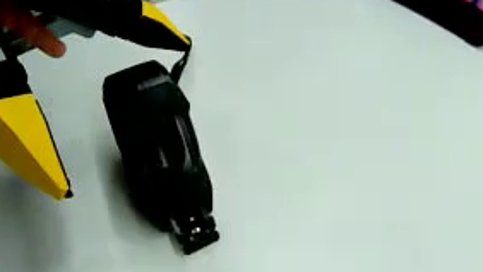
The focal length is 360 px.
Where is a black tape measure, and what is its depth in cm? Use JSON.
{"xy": [155, 144], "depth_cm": 20.2}
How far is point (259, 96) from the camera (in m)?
0.315
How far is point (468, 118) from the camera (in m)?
0.280
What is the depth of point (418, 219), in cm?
21.5
